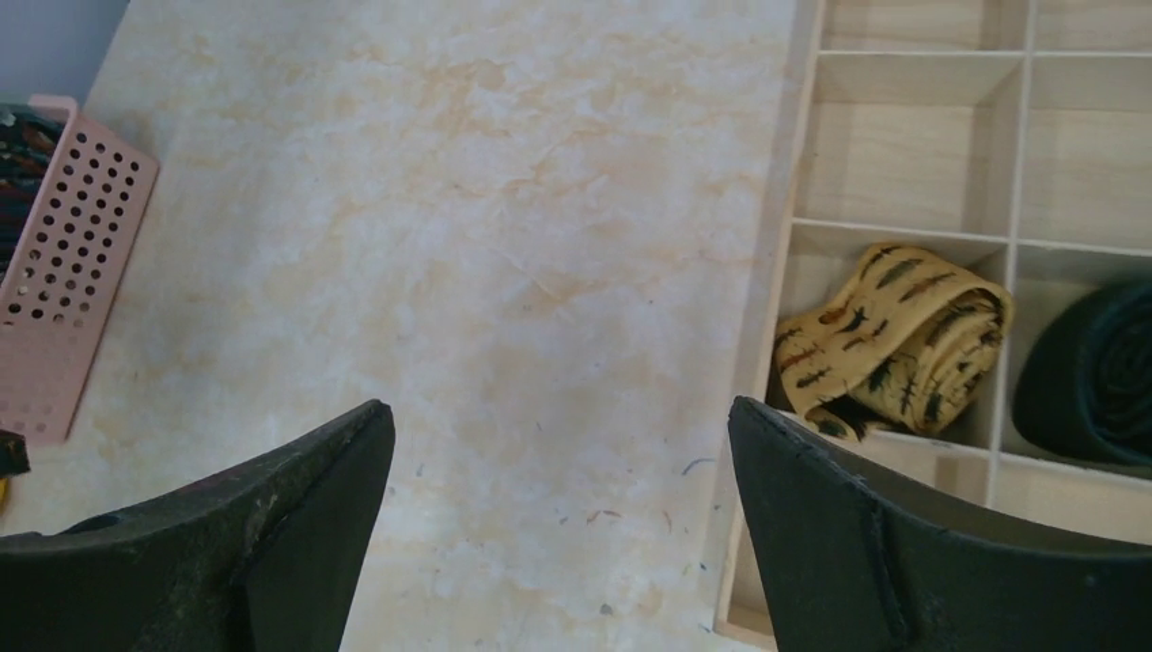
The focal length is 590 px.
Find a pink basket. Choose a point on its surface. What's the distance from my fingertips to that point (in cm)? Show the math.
Where the fingertips would meet: pixel (560, 411), depth: about 14.9 cm
Pink basket: pixel (57, 291), depth: about 47.6 cm
Ahead = object depth - fingertip depth = 47.6 - 14.9 = 32.7 cm
Right of the fingertips: about -42.1 cm
Down from the fingertips: about -5.2 cm
Straight-line distance = sqrt(ahead^2 + right^2 + down^2) = sqrt(32.7^2 + (-42.1)^2 + (-5.2)^2) = 53.6 cm
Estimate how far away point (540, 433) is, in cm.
39.0
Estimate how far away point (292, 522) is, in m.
0.09
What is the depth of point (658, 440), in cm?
36.8
